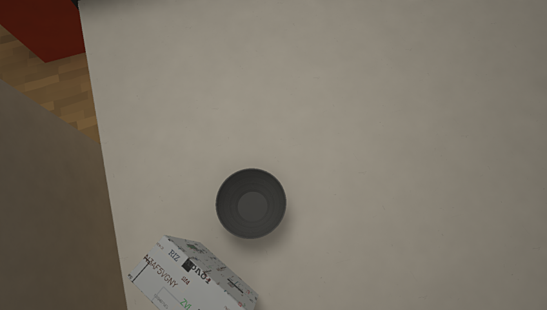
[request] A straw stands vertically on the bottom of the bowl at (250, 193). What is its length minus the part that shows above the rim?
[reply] 3.6 cm
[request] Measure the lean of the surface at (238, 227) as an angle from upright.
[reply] 39°
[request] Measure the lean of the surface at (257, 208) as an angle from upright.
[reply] 90°
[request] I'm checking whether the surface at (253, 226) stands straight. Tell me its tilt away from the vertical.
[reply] 44°
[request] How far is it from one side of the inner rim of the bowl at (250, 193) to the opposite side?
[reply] 10.1 cm
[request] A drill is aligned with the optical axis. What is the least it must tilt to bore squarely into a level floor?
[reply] 20°
